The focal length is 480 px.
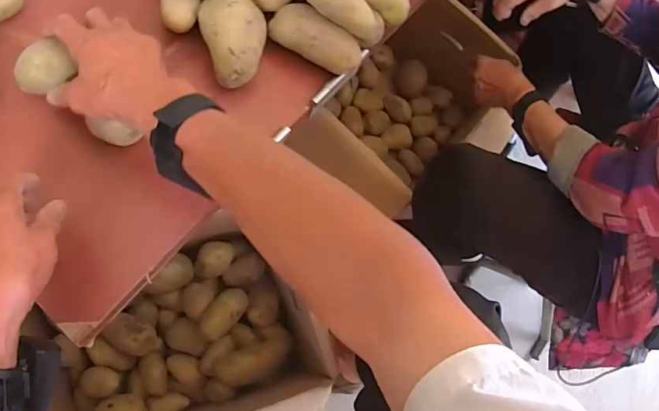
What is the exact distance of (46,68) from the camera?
389 mm

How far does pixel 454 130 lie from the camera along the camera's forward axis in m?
1.033

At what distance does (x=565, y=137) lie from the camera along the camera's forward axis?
56.1 cm

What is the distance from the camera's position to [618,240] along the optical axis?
58.9 centimetres

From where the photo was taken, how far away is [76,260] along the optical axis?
1.330 ft

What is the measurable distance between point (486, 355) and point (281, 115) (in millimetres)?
349

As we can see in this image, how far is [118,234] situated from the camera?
428 mm

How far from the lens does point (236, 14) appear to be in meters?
0.464

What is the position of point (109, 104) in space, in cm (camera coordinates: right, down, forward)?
(-18.3, -8.5, 36.6)

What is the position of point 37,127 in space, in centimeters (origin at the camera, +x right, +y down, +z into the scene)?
(-29.7, -7.9, 42.0)

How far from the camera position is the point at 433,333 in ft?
0.807

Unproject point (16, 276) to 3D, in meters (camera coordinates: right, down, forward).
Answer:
(-0.207, 0.051, 0.269)

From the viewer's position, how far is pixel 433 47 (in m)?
1.053
